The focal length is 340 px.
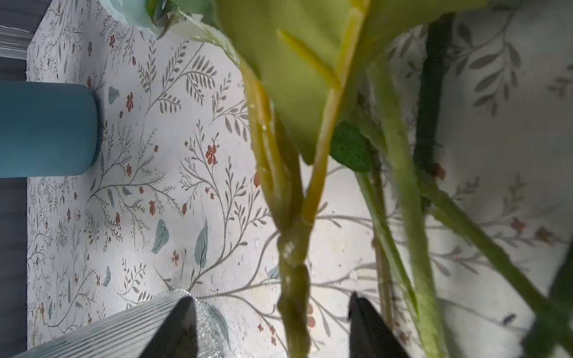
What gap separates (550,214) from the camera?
0.348 ft

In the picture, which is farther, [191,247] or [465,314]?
[191,247]

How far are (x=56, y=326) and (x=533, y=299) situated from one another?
0.588 metres

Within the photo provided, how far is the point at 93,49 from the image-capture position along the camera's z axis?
1.236ft

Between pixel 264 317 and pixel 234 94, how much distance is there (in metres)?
0.120

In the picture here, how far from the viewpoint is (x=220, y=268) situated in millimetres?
224

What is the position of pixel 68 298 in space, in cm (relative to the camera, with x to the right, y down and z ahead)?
(-28.7, 14.3, 46.2)

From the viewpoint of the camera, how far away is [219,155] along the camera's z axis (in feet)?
0.716

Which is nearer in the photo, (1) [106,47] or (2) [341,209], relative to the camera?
(2) [341,209]

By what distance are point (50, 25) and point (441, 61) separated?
24.81 inches

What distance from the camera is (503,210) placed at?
11.4 cm

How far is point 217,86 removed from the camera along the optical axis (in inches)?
8.50

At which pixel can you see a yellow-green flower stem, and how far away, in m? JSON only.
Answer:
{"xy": [293, 263], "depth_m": 0.093}

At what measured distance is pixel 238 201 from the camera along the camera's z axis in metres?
0.208

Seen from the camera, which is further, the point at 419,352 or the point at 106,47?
the point at 106,47

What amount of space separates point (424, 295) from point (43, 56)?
0.681 m

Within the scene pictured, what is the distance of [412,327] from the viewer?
0.458 ft

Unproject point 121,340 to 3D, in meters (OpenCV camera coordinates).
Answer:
(-0.095, 0.084, 0.207)
